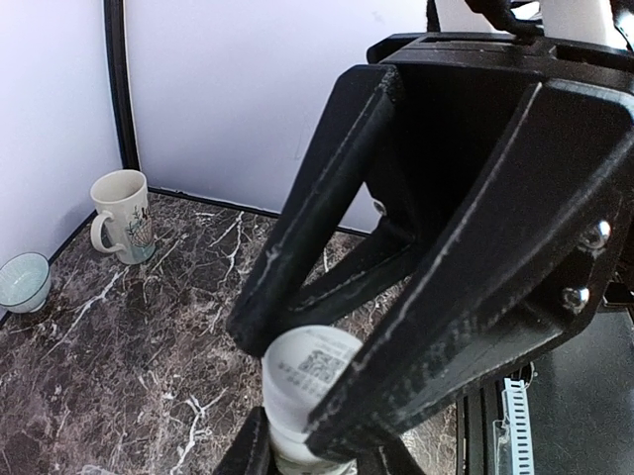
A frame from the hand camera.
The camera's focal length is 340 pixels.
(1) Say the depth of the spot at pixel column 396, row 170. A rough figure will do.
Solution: 9 centimetres, roughly.
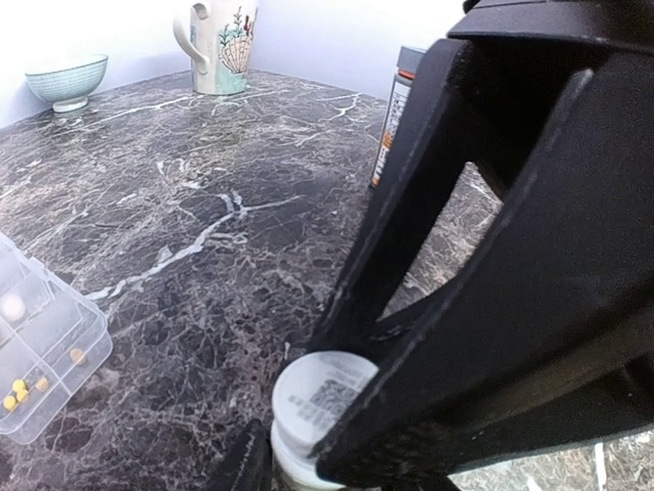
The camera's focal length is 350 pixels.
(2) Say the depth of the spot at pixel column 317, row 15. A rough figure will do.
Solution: 56 centimetres, roughly.
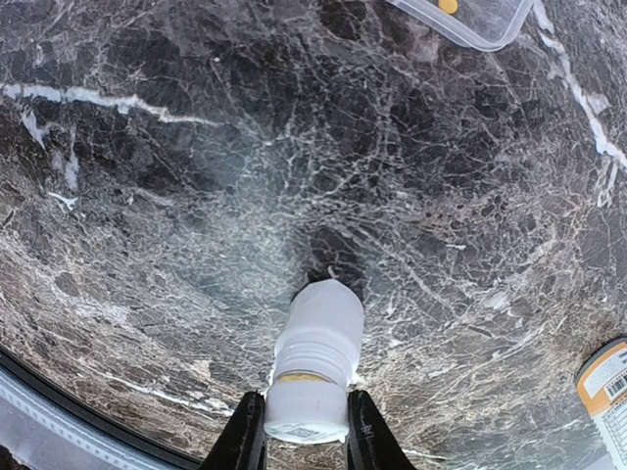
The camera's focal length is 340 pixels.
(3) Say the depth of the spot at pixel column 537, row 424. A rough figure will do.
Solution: 19 centimetres, roughly.
